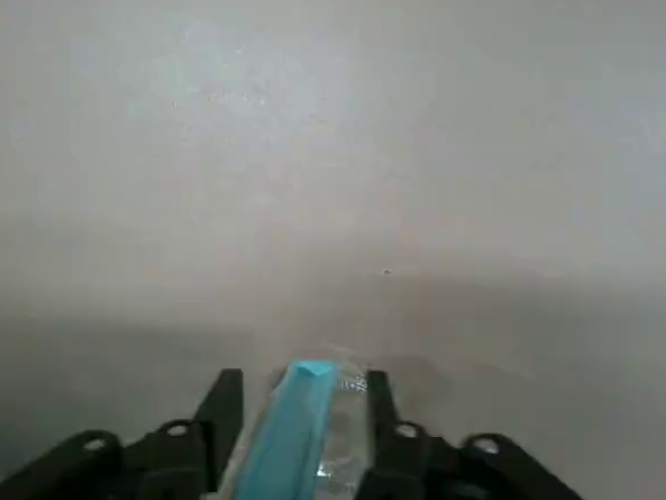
Operator: What's the distance from my viewpoint to point (x=496, y=74)? [metres]
Robot: about 0.224 meters
Operator: What's the distance from my viewpoint to point (x=148, y=285)? [metres]
Robot: about 0.257 meters
Operator: What's the distance from my viewpoint to point (x=518, y=449)? [metres]
Robot: about 0.100 meters
Operator: What's the distance from my viewpoint to point (x=659, y=386)? [metres]
Robot: about 0.233 meters
